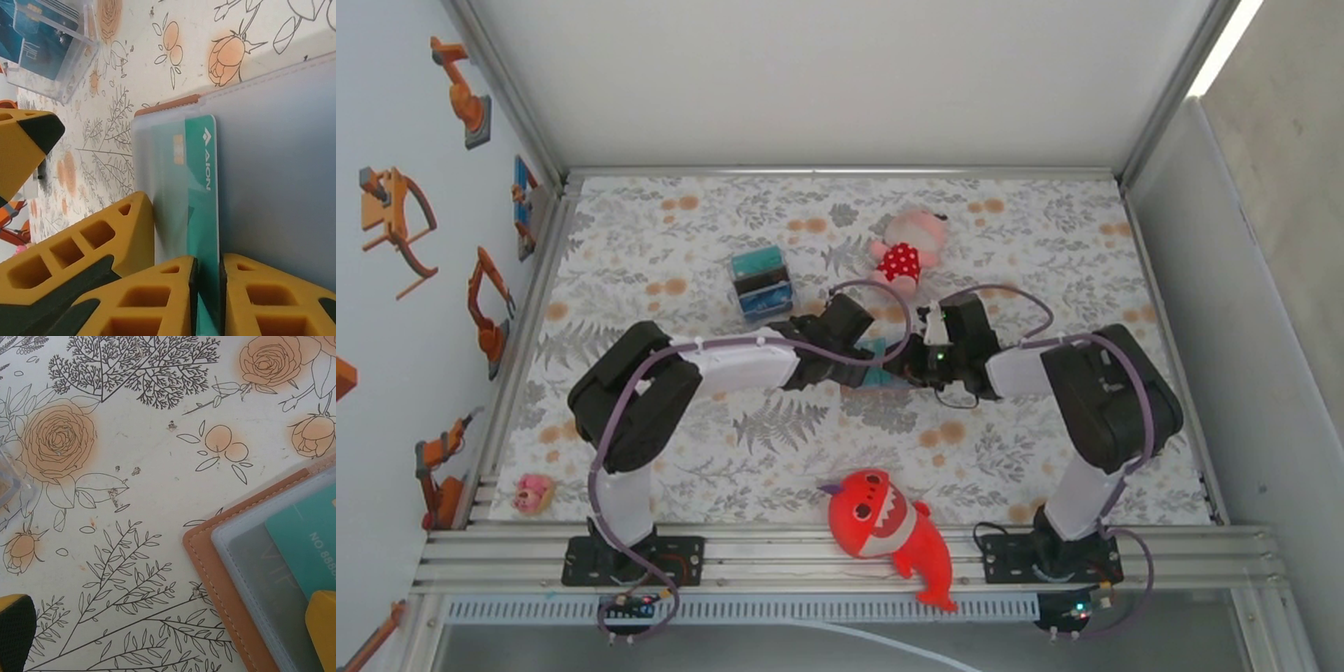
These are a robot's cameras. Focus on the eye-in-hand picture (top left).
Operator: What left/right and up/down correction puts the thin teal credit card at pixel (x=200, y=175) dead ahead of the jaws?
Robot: Jog 3 millimetres to the left and 28 millimetres up.
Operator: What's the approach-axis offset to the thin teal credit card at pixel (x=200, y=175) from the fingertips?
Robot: Close to 13 millimetres.
